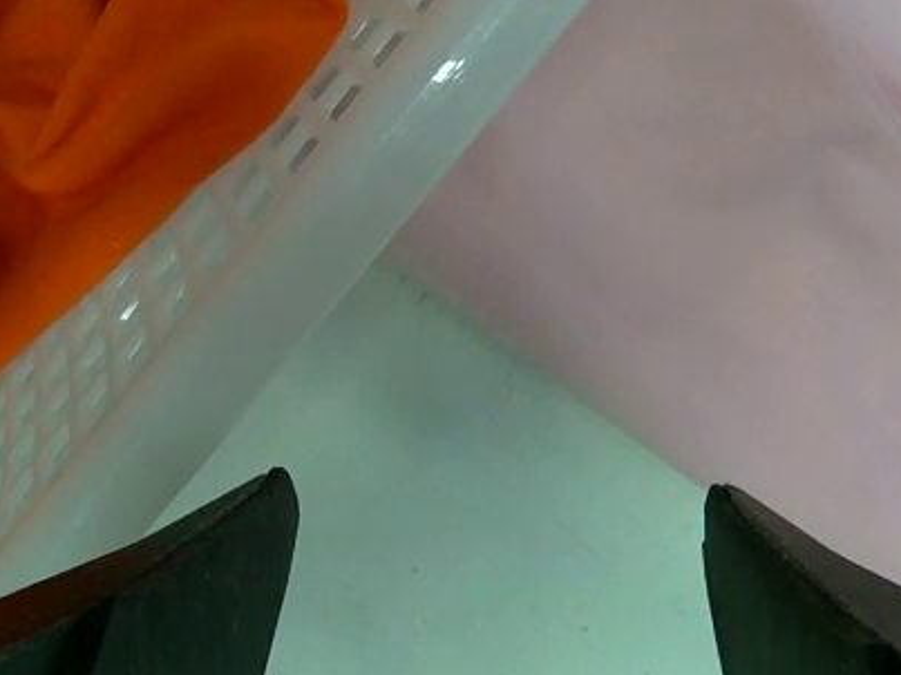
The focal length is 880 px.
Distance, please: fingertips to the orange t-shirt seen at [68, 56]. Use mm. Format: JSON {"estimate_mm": 112}
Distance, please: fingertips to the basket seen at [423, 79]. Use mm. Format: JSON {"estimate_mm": 68}
